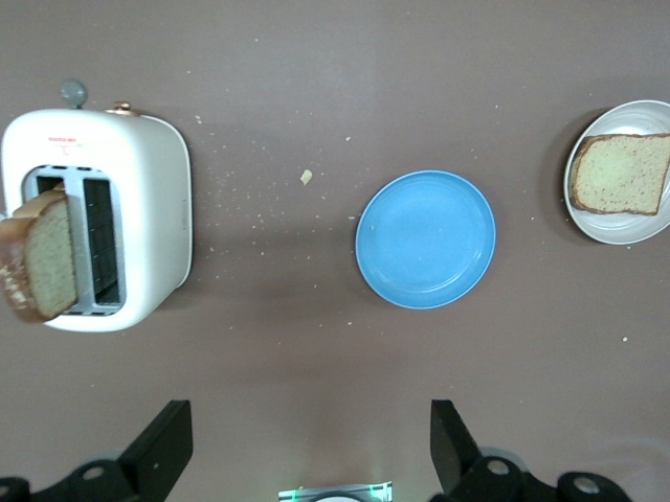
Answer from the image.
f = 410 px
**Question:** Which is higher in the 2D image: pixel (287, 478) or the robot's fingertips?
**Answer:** the robot's fingertips

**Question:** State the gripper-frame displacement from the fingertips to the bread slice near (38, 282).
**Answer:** left: 24.5 cm, up: 2.3 cm and forward: 17.9 cm

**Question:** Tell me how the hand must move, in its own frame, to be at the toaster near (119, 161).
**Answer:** left: 19.5 cm, up: 13.1 cm and forward: 22.5 cm

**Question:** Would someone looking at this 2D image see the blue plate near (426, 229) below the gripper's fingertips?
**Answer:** no

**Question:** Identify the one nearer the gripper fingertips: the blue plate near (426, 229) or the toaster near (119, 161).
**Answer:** the toaster

